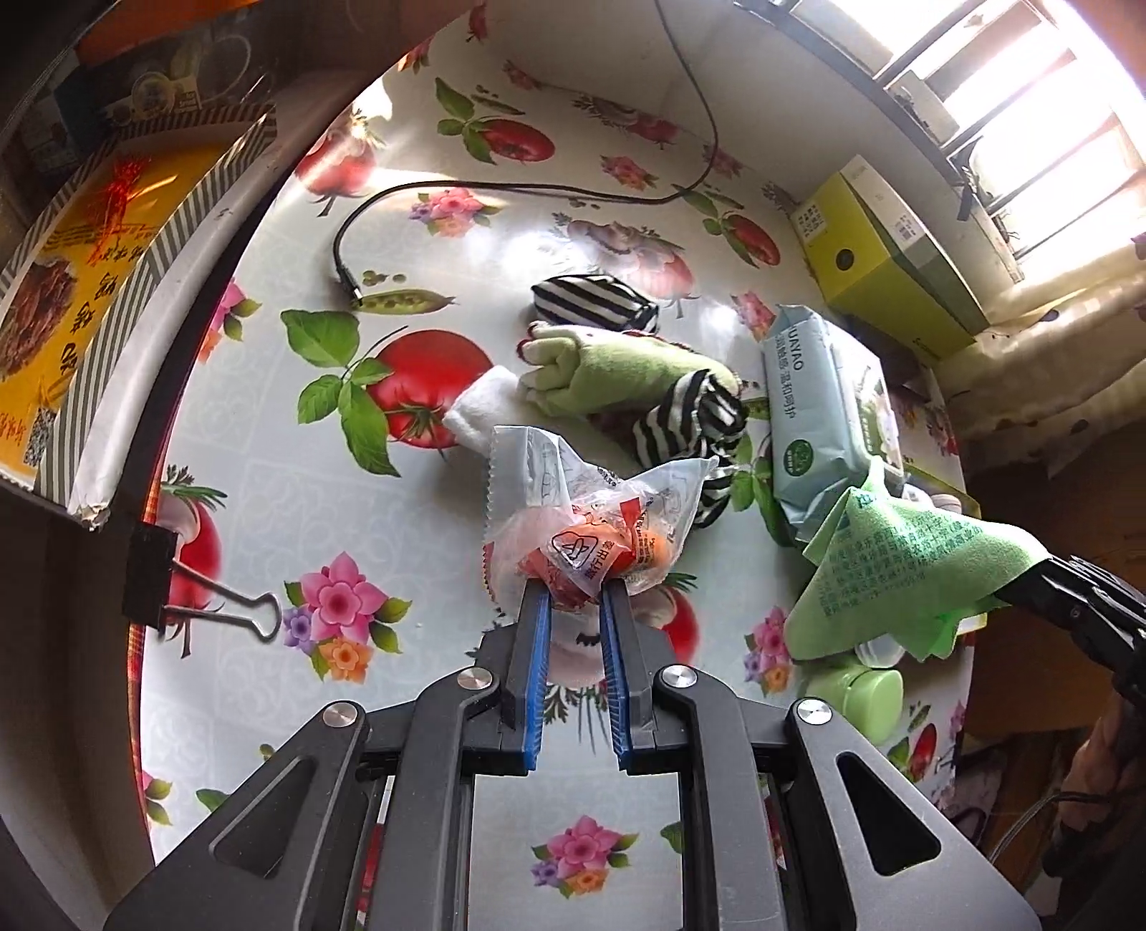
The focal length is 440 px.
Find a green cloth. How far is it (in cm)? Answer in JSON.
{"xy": [591, 369], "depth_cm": 16.5}
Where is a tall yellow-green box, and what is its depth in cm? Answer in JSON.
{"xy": [877, 263], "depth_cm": 31.2}
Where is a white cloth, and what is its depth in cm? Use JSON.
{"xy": [491, 402], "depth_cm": 19.6}
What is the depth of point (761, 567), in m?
0.254
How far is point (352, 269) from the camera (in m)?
0.211
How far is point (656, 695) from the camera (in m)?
0.077
